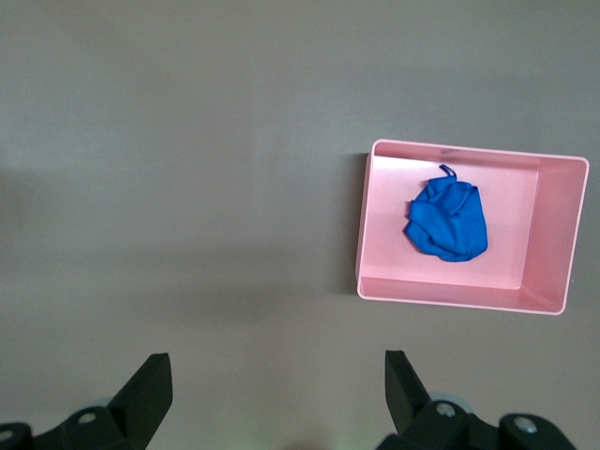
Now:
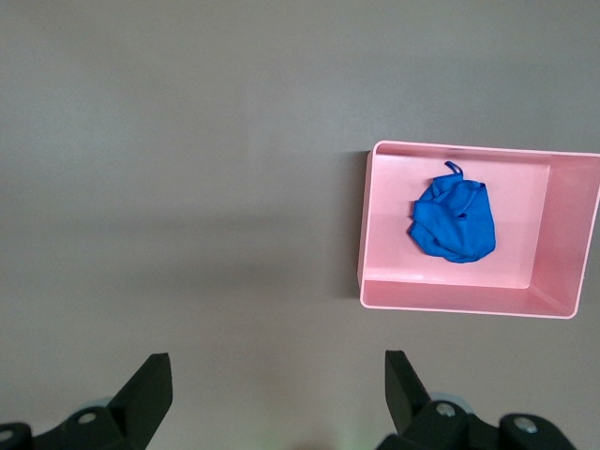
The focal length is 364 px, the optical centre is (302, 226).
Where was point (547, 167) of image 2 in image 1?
[536, 172]
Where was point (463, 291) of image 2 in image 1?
[457, 289]
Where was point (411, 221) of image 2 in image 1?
[407, 220]
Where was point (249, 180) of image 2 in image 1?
[254, 177]
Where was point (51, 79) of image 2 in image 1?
[72, 78]
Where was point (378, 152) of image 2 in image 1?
[376, 151]
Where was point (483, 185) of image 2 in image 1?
[475, 188]
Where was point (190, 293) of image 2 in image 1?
[193, 286]
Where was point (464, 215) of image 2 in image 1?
[457, 214]
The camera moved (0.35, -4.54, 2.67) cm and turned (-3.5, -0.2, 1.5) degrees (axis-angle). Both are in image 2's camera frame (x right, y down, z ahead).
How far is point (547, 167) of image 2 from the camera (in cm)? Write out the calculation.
In image 1: (536, 172)
Lens distortion: small
With the camera's turn undone = (536, 172) rotated by (3.5, 0.2, -1.5) degrees = (539, 143)
Shift in y = 143 - 167 = -24 px
Pixels from centre = 143 - 226 = -83 px
Depth = (focal length × move down - pixels from centre × move ahead) / shift = (364 × (-4.54) - (-83) × 2.67) / (-24) = (-1652.56 - (-221.61)) / (-24) = -1430.95 / (-24) = 59.6 cm
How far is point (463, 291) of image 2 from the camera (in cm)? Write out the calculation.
In image 1: (457, 289)
Lens distortion: small
With the camera's turn undone = (457, 289) rotated by (3.5, 0.2, -1.5) degrees = (459, 262)
Shift in y = 262 - 291 = -29 px
Pixels from centre = 262 - 226 = 36 px
Depth = (focal length × move down - pixels from centre × move ahead) / shift = (364 × (-4.54) - 36 × 2.67) / (-29) = (-1652.56 - 96.12) / (-29) = -1748.68 / (-29) = 60.3 cm
